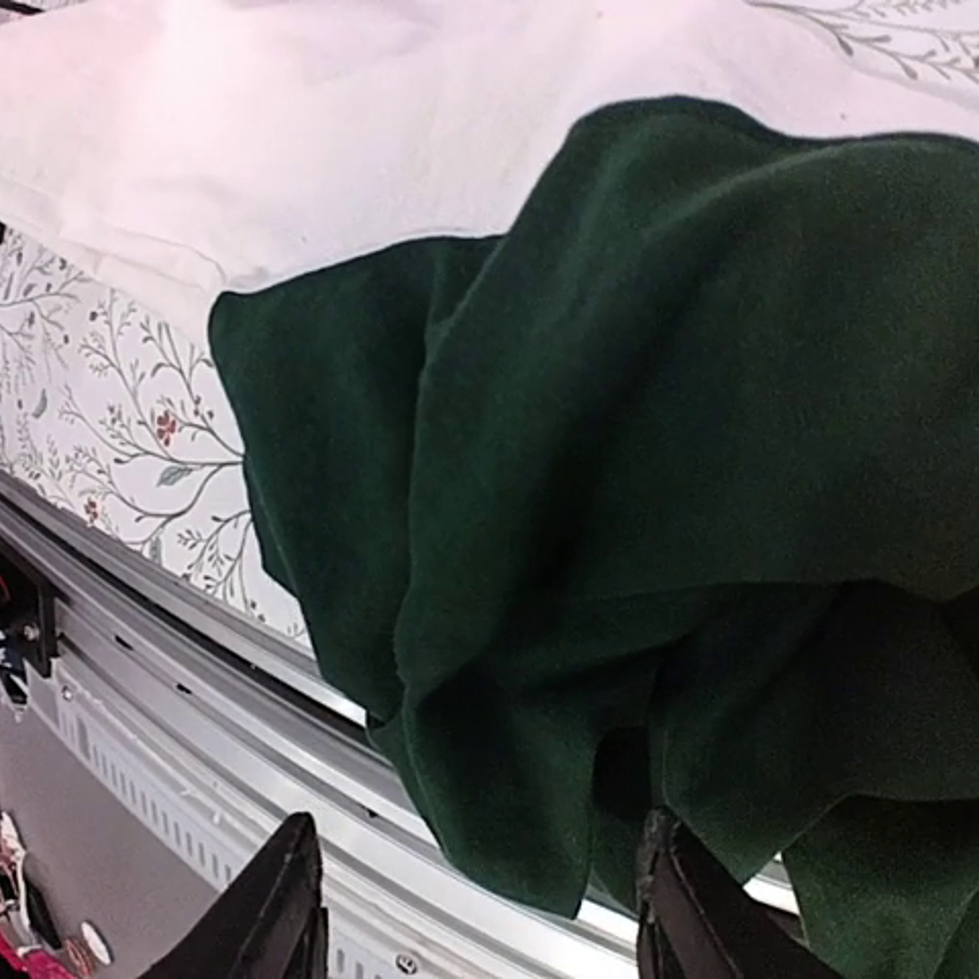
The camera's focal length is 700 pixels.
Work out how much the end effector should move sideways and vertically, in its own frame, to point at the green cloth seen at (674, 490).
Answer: 3.3 centimetres right; 3.9 centimetres up.
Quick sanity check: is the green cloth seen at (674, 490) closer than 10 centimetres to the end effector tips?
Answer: Yes.
